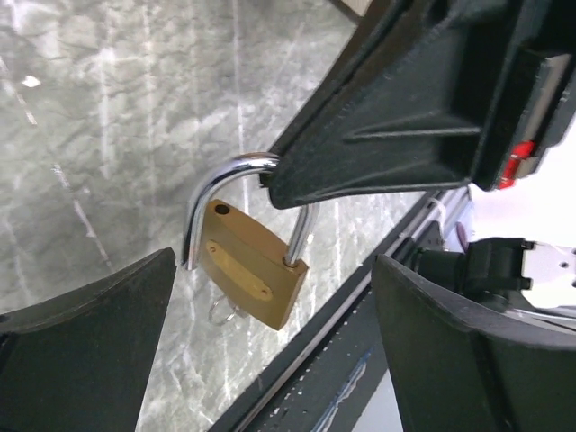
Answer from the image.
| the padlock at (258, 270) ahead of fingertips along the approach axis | 1.6 cm |
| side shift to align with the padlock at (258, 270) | Left: 0.9 cm |
